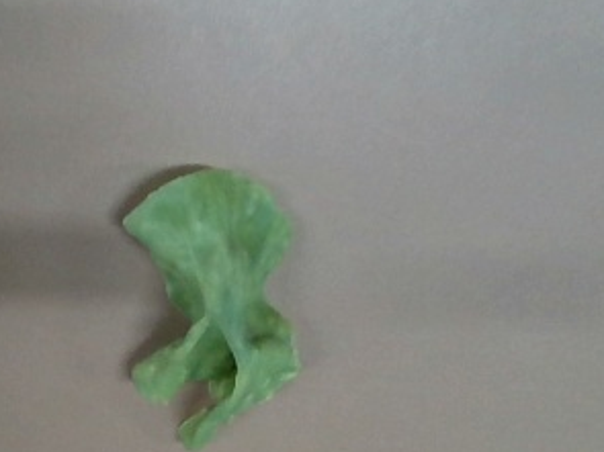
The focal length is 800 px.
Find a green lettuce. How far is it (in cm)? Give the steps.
Location: (213, 230)
Opposite edges: (201, 170), (220, 425)
Size in pixels = √((220 - 201)² + (425 - 170)²) = 256 px
True size ≈ 10.8 cm
Distance = focal length × true size / size in pixels = 800 × 10.8 / 256 = 33.8 cm
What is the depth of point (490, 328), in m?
0.363
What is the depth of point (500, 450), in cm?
38.4
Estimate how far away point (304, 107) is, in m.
0.326
